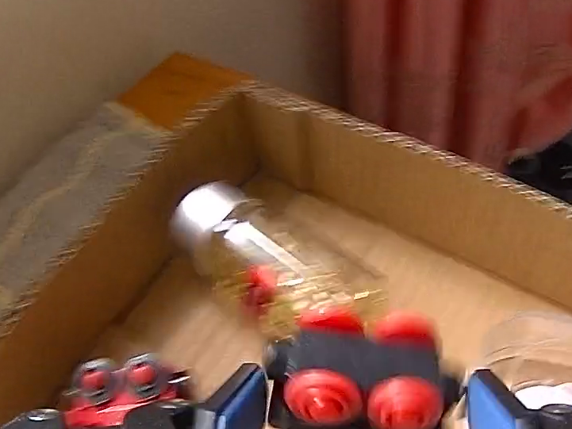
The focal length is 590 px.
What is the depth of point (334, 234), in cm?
29.2
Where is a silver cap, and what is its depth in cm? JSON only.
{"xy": [210, 202], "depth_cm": 24.6}
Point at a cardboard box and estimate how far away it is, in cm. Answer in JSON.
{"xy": [470, 248], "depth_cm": 27.1}
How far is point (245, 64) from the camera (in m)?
0.526
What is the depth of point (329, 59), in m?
0.652
